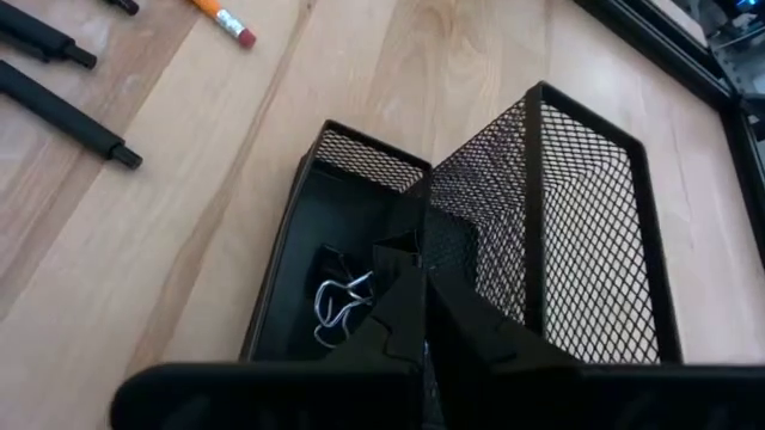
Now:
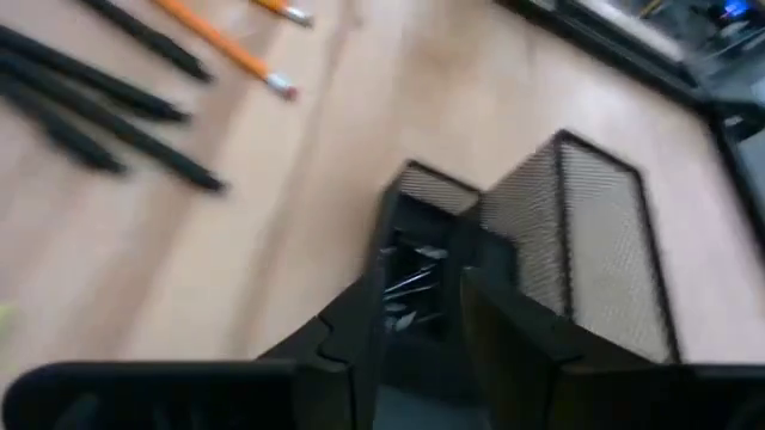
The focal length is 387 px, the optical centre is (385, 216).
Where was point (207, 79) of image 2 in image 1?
[132, 9]
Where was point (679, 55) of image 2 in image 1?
[704, 40]
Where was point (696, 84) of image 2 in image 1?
[721, 74]
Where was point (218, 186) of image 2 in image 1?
[124, 156]
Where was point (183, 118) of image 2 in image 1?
[88, 61]
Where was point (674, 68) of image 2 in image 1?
[701, 54]
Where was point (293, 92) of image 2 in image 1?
[249, 37]
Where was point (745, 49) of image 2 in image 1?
[752, 43]
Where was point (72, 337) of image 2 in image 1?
out of view
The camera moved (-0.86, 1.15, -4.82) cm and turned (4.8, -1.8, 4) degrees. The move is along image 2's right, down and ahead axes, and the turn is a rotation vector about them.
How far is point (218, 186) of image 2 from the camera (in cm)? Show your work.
Match in image 1: (124, 156)
Lens distortion: small
With the camera's turn undone = (124, 156) rotated by (-4.8, 1.8, -4) degrees = (141, 207)
Shift in x = 141 − 218 = -77 px
Pixels from centre = 141 − 385 = -244 px
Depth = (focal length × move right − pixels from centre × move ahead) / shift = (387 × (-0.86) − (-244) × (-4.82)) / (-77) = (-332.82 − 1176.08) / (-77) = -1508.9 / (-77) = 19.6 cm
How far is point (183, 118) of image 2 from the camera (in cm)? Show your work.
Match in image 1: (88, 61)
Lens distortion: small
With the camera's turn undone = (88, 61) rotated by (-4.8, 1.8, -4) degrees = (106, 120)
Shift in x = 106 − 183 = -77 px
Pixels from centre = 106 − 385 = -279 px
Depth = (focal length × move right − pixels from centre × move ahead) / shift = (387 × (-0.86) − (-279) × (-4.82)) / (-77) = (-332.82 − 1344.78) / (-77) = -1677.6 / (-77) = 21.8 cm
